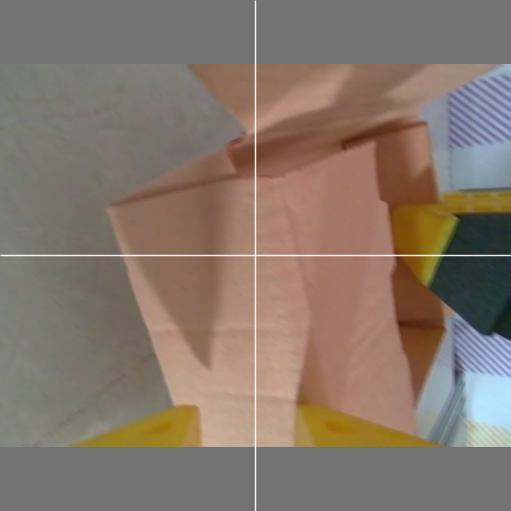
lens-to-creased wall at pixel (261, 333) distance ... 9.4 centimeters
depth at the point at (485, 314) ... 18.1 centimeters
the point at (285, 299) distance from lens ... 9.0 centimeters
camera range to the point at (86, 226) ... 13.4 centimeters
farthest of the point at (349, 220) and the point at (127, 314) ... The point at (127, 314)
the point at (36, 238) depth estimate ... 12.1 centimeters
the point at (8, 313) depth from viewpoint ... 11.4 centimeters
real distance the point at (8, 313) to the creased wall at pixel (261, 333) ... 7.4 centimeters
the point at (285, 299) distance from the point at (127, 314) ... 7.8 centimeters
